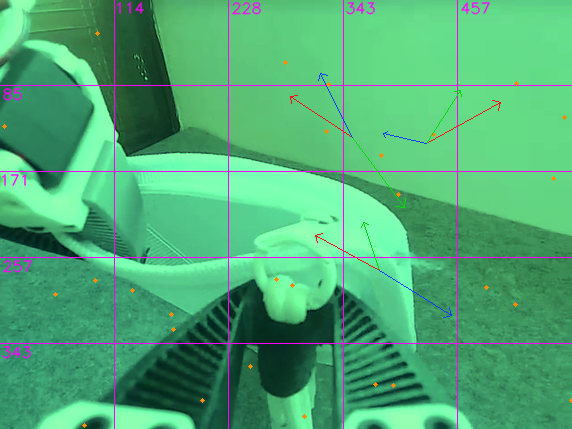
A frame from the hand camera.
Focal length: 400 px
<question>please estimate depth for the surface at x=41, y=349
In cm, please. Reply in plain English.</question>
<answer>Somewhere near 34 cm.</answer>
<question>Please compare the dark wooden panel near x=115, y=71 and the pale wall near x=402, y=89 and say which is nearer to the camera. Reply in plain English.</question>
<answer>the pale wall</answer>
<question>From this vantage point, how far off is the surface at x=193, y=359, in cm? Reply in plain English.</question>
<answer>About 9 cm.</answer>
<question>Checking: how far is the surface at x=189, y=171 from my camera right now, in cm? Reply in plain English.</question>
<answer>15 cm, roughly.</answer>
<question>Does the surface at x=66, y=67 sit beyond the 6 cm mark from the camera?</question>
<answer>Yes.</answer>
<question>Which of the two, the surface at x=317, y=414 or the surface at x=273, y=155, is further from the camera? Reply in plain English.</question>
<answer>The surface at x=273, y=155 is more distant.</answer>
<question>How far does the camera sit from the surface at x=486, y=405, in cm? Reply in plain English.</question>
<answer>Approximately 27 cm.</answer>
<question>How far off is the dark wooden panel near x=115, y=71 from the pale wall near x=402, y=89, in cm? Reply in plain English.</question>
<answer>roughly 49 cm</answer>
